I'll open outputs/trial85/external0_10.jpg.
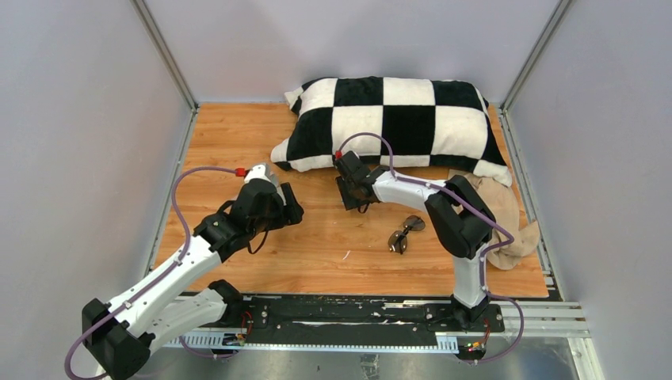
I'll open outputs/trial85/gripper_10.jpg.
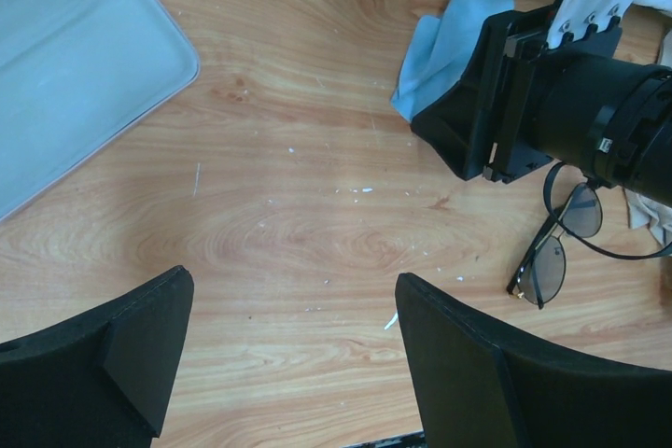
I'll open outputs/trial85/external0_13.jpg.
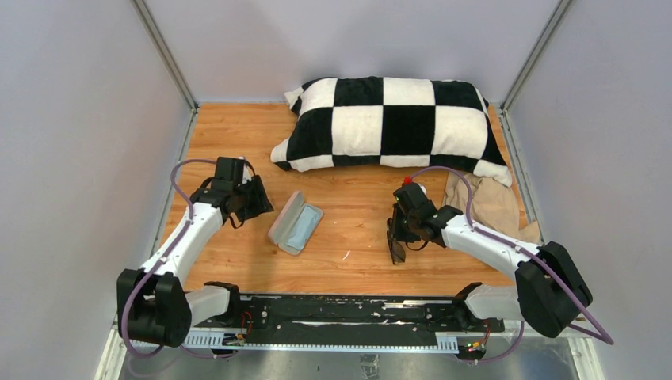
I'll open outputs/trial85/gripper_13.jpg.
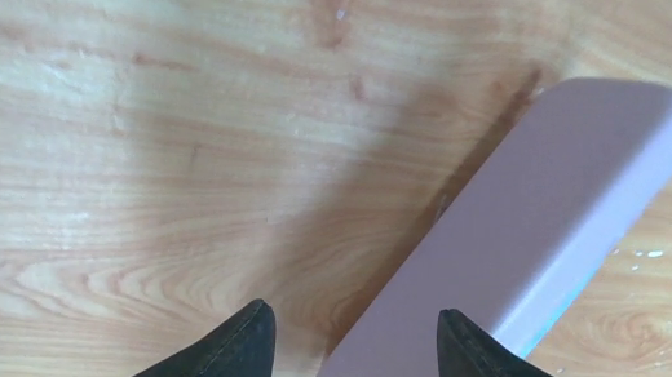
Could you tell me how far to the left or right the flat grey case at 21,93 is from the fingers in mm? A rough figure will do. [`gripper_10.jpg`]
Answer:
Left 156 mm
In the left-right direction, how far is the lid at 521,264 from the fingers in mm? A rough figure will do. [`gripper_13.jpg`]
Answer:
Right 51 mm
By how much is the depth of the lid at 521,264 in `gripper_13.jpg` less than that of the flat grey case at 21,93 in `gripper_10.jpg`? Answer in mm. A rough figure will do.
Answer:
55 mm
